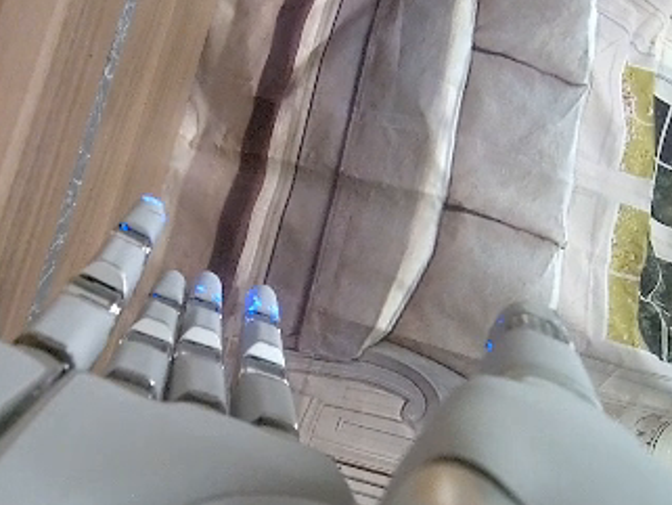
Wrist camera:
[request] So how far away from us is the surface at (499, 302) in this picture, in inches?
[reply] About 21.7 in.
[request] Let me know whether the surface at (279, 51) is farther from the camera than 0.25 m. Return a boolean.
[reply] true
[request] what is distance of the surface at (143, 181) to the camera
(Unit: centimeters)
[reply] It's roughly 43.6 cm from the lens.
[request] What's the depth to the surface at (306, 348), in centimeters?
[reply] It's 51.7 cm away.
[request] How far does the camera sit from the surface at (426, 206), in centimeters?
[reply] Roughly 55.0 cm from the viewpoint.
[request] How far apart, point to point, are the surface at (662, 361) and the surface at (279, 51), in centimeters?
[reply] I'd say 57.0 cm.
